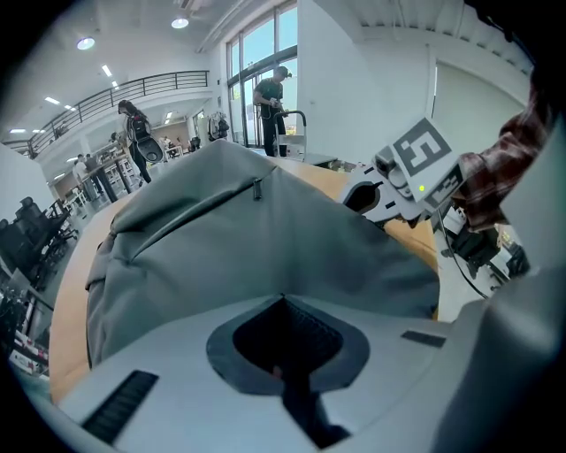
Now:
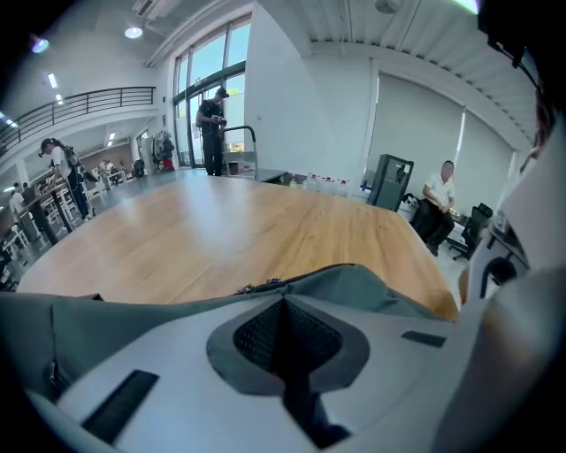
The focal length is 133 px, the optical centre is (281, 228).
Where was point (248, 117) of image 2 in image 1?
[300, 101]
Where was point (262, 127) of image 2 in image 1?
[314, 112]
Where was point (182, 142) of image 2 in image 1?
[237, 123]
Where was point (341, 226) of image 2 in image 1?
hidden
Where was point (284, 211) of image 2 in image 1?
[312, 184]
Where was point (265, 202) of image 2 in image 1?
[300, 177]
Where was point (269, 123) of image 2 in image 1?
[321, 108]
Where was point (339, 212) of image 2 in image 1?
hidden
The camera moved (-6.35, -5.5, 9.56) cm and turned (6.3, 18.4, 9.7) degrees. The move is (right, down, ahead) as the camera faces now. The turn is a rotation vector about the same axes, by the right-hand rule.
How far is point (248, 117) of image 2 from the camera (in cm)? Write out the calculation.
Same point in image 1: (300, 101)
Lens distortion: too large to triangulate
Estimated depth: about 220.6 cm
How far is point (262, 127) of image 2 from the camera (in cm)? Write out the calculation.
Same point in image 1: (314, 112)
Lens distortion: too large to triangulate
Estimated depth: about 223.8 cm
